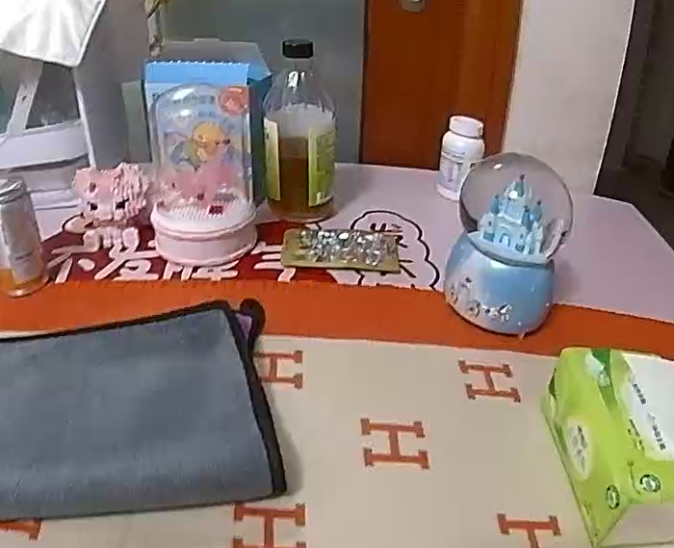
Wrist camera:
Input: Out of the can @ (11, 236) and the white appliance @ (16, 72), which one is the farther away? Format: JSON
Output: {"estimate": "white appliance"}
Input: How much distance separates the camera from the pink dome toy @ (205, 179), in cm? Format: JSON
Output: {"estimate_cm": 56.9}
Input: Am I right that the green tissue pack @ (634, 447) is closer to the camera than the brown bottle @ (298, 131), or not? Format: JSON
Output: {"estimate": true}
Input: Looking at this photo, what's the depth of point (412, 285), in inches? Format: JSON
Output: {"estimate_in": 22.5}
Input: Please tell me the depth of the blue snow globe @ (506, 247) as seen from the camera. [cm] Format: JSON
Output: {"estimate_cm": 49.8}
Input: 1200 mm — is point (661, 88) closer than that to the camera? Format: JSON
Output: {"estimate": false}
